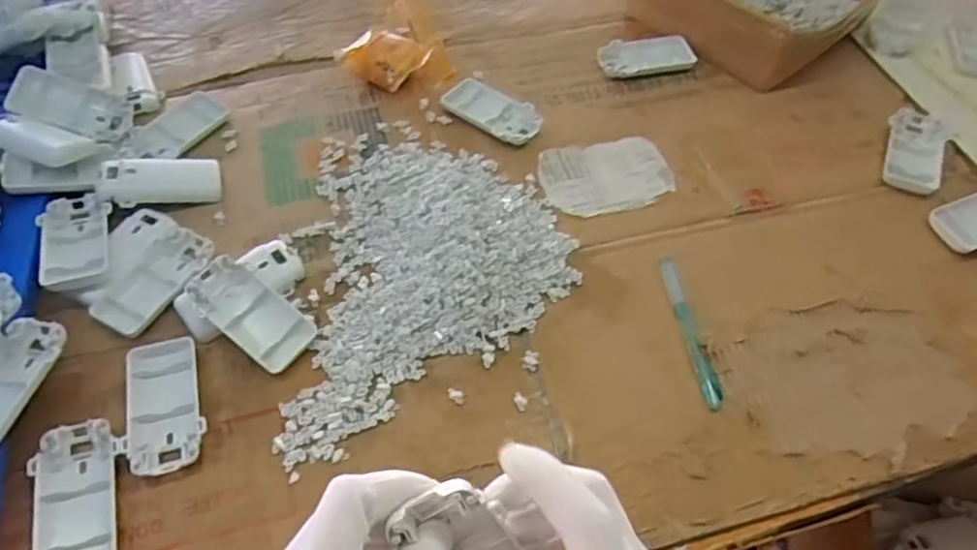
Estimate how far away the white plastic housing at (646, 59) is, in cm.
69.5
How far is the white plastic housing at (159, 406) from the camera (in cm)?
46.8
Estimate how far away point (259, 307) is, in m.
0.493
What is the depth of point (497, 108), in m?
0.639
